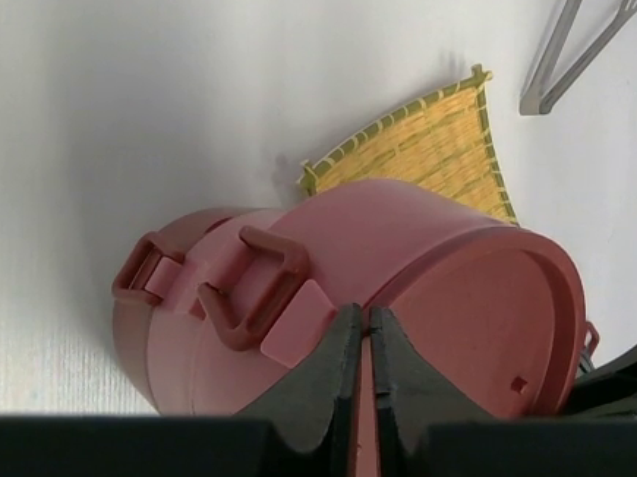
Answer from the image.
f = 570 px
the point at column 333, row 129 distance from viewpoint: 17.6 inches
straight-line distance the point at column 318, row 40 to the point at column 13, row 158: 8.8 inches
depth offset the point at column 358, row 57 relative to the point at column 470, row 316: 9.8 inches
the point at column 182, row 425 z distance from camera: 1.4 inches
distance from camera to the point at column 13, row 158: 13.3 inches
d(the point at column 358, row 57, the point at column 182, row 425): 17.7 inches
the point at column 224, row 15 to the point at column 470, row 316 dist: 11.3 inches
